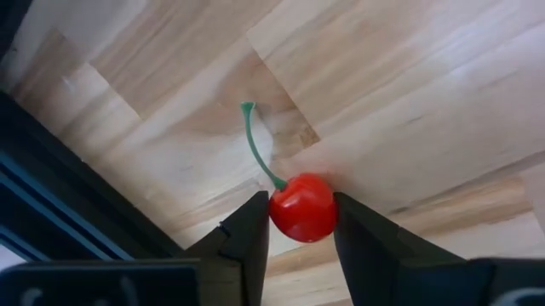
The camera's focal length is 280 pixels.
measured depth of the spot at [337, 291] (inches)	6
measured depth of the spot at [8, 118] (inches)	5
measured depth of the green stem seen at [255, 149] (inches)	4
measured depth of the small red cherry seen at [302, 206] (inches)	4
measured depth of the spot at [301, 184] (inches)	4
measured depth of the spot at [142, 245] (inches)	6
